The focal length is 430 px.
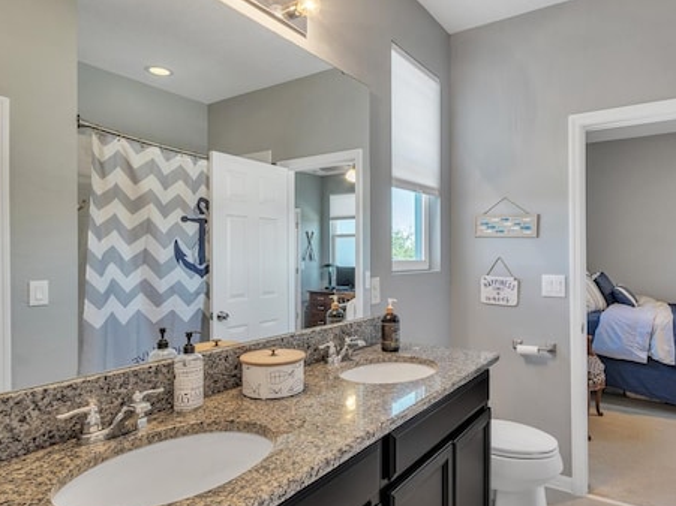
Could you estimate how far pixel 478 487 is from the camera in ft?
5.23

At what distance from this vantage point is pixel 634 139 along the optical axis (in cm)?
473

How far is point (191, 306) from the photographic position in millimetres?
1330

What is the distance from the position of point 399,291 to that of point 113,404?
1455mm

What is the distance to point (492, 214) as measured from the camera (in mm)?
2533

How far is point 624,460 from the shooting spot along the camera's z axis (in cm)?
249

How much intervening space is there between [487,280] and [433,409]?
143cm

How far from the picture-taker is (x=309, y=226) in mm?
1733

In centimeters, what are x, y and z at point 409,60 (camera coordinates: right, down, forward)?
(41, -105, 239)

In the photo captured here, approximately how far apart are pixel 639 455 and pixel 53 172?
3323mm

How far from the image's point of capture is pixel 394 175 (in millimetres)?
2248

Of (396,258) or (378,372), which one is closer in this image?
(378,372)

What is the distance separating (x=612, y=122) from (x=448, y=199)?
99cm

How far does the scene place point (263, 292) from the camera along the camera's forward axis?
155 centimetres

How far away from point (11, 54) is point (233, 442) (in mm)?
938

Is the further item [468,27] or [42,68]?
[468,27]

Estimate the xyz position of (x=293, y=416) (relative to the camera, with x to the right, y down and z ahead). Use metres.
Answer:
(-0.10, 0.40, 1.07)

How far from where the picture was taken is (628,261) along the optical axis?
4.74 m

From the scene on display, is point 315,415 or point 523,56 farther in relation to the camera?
point 523,56

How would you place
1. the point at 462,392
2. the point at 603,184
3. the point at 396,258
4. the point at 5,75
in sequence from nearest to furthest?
the point at 5,75
the point at 462,392
the point at 396,258
the point at 603,184

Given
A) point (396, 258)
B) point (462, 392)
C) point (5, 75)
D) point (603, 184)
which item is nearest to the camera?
point (5, 75)

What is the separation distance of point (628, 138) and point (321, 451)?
5455 millimetres

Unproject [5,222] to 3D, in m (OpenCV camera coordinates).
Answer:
(-0.66, -0.06, 0.96)
